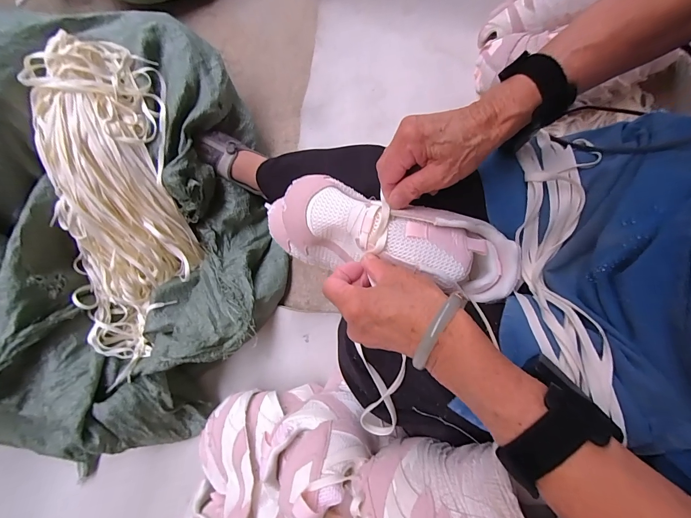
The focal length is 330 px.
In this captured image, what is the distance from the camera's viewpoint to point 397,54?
0.835 m

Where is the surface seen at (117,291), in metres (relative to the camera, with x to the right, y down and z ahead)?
(-0.421, 0.060, 0.618)

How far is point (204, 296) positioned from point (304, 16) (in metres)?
0.814

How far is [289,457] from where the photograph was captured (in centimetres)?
39.5

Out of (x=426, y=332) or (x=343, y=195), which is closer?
(x=426, y=332)

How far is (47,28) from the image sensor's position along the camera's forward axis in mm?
545

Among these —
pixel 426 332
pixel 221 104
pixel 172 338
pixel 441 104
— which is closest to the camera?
pixel 426 332

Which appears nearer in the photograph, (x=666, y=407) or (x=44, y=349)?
(x=666, y=407)

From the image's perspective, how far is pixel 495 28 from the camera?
0.733 meters

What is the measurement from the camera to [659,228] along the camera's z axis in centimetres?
27.6

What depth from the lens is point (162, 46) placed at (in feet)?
2.047

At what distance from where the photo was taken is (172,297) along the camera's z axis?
2.023 feet

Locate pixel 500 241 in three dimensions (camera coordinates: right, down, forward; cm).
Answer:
(16.3, -1.8, 34.6)

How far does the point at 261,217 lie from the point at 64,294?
0.364 metres

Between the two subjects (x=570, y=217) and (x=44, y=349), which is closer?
(x=570, y=217)

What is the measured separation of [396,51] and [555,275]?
2.419ft

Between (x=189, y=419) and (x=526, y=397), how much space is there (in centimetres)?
62.0

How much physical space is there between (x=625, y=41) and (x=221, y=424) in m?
0.645

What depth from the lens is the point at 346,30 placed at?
843 millimetres

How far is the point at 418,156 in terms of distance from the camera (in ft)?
0.930

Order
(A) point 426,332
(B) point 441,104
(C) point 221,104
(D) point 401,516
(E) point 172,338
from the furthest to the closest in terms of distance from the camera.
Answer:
(B) point 441,104 > (C) point 221,104 > (E) point 172,338 > (D) point 401,516 > (A) point 426,332

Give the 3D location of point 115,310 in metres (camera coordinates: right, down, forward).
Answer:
(-0.430, 0.096, 0.627)

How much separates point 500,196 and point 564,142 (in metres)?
0.093
